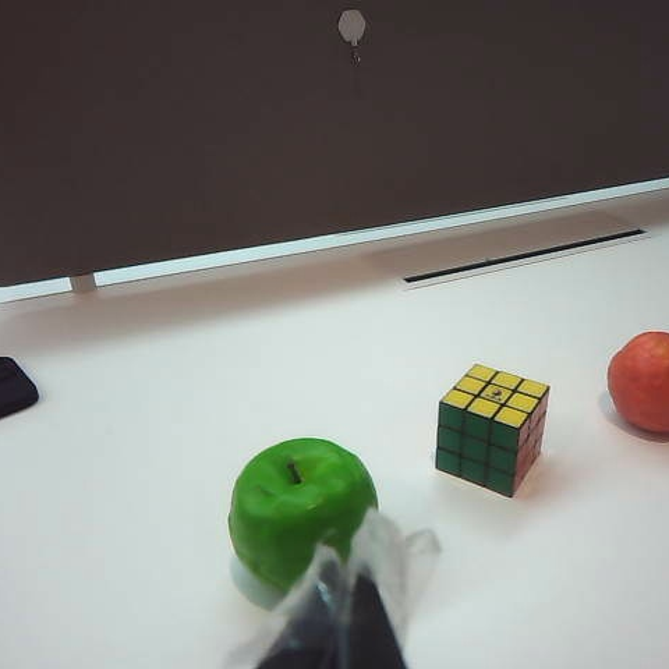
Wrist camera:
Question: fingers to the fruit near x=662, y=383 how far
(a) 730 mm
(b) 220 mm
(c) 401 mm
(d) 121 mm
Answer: c

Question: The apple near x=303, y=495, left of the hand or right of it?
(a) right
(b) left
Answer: b

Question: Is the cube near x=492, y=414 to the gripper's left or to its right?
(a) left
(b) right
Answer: b

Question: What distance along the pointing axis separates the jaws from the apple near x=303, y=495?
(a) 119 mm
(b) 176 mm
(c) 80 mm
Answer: b

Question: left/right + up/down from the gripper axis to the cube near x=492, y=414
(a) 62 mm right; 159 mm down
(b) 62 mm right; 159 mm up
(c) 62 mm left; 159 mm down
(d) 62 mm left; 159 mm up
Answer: a

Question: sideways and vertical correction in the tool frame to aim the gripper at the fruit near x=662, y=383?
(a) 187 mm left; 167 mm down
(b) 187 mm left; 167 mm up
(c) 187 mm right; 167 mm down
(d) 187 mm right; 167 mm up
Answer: c

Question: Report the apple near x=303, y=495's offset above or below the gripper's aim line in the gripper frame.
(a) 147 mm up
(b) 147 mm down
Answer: b

